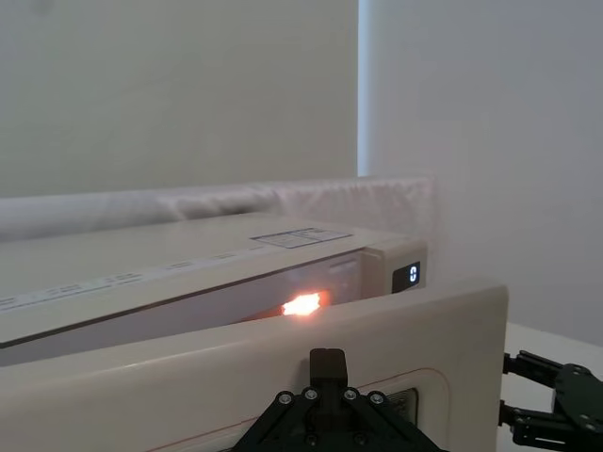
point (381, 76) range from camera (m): 1.017
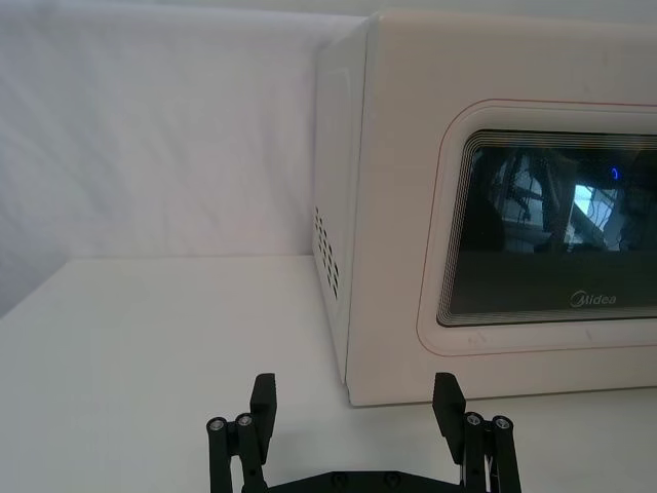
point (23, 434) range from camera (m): 0.266
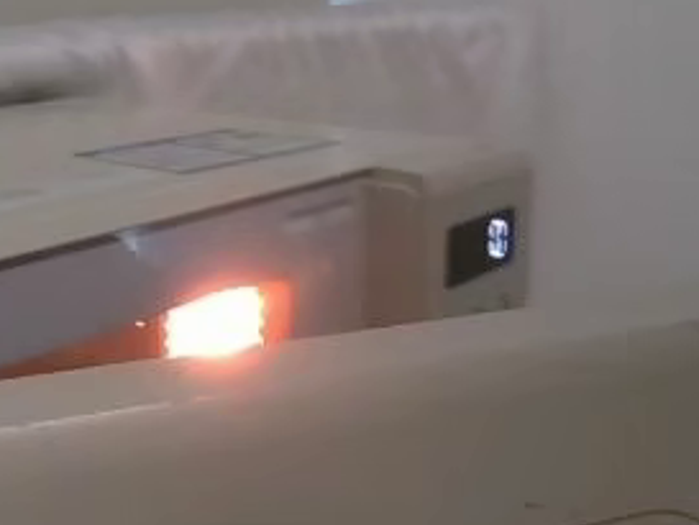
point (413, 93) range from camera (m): 0.909
